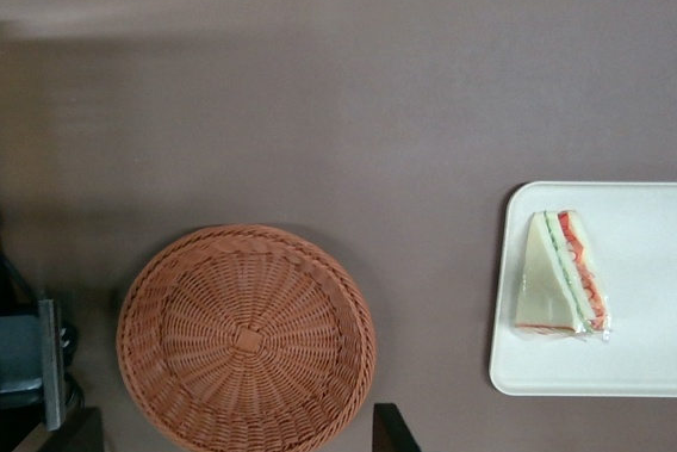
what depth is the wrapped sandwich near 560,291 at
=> approximately 21.0 in
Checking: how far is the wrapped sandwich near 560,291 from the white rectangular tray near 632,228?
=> approximately 4.4 in
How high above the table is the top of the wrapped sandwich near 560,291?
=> approximately 1.4 in
